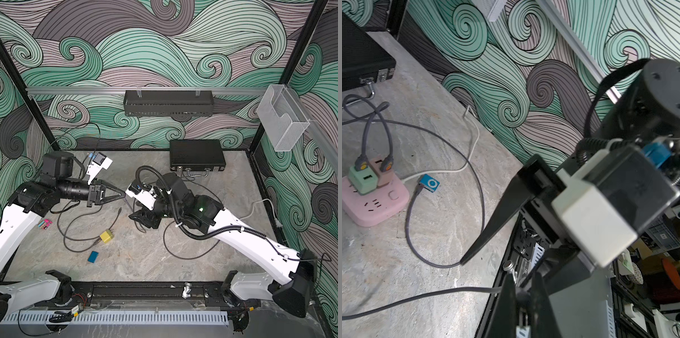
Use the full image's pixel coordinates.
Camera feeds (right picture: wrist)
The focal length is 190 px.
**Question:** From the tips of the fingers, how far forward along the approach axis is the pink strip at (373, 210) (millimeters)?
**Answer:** Looks like 222mm.

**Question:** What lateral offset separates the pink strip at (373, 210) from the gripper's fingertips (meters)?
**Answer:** Looks like 0.276m left.

